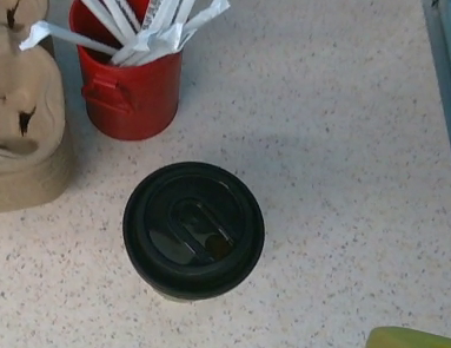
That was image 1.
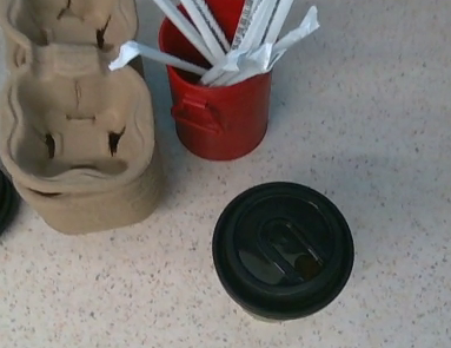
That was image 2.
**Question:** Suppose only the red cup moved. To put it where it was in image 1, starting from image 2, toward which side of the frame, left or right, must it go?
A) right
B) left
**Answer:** B)

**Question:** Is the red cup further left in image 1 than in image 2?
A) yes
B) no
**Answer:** A)

